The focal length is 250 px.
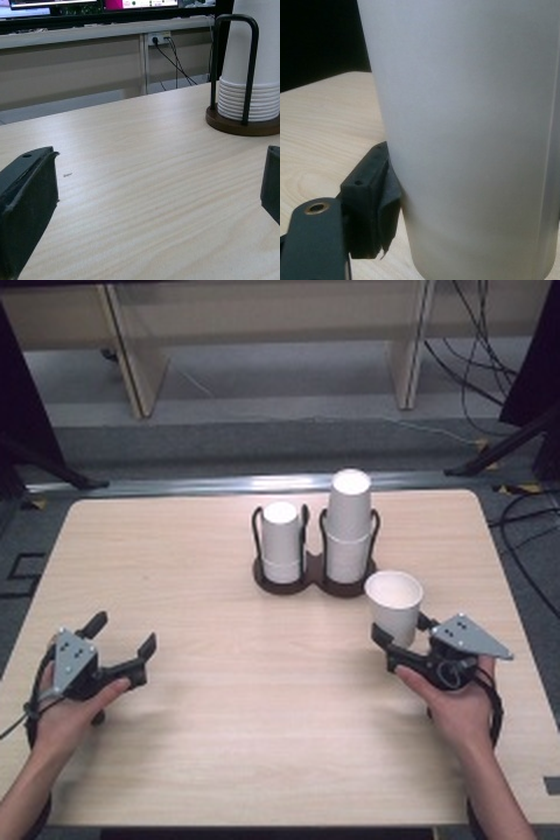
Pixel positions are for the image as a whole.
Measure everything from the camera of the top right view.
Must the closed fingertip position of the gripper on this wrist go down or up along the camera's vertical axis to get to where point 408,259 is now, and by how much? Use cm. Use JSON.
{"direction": "down", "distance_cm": 6.9}

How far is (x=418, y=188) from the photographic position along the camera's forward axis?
0.220ft

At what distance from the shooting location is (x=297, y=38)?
1.249 m

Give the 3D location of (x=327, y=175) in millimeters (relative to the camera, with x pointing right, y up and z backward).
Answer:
(-90, -35, -263)

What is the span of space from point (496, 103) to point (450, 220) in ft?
0.110

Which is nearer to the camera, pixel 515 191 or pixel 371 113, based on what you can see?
pixel 515 191

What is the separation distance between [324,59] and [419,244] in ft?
4.740

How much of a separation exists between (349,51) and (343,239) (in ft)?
4.998

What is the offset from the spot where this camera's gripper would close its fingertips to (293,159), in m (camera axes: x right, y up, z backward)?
(-0.165, -0.015, -0.197)

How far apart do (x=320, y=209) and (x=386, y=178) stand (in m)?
0.020

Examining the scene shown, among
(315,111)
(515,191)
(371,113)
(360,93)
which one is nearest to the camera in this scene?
(515,191)

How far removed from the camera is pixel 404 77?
0.055 metres

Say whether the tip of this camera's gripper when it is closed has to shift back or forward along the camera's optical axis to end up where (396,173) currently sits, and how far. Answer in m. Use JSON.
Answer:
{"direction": "back", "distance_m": 0.036}

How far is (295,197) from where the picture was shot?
0.787 feet

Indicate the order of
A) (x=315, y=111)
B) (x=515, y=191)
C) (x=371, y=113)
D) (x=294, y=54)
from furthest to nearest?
(x=294, y=54)
(x=315, y=111)
(x=371, y=113)
(x=515, y=191)

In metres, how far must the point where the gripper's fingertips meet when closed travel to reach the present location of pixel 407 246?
0.092

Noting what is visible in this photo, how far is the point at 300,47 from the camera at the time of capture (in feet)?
4.162

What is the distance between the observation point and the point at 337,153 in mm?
301

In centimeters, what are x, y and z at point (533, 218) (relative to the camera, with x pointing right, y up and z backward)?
(2.9, -2.0, -6.1)

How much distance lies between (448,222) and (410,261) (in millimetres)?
110

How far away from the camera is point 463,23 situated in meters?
0.044

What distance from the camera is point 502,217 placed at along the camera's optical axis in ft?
0.199

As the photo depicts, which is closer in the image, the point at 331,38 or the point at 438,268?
the point at 438,268

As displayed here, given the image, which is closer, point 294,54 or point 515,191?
point 515,191

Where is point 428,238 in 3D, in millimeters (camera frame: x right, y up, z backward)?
(3, -29, -73)

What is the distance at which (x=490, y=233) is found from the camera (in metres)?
0.063

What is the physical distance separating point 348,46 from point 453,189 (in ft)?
4.971
